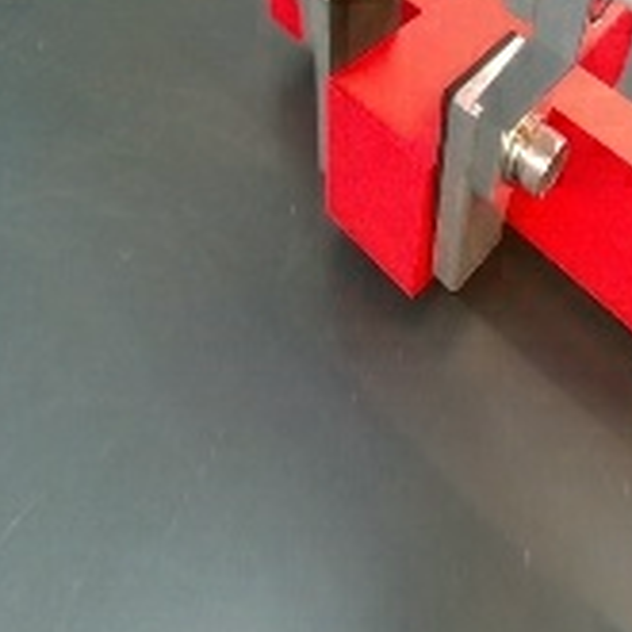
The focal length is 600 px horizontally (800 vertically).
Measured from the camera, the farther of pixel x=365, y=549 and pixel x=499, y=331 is pixel x=499, y=331.
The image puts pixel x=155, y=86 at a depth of 198 mm.
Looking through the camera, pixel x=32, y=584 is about 120 mm away.
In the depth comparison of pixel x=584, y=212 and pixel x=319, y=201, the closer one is pixel x=584, y=212.
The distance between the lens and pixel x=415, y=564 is 116 mm.
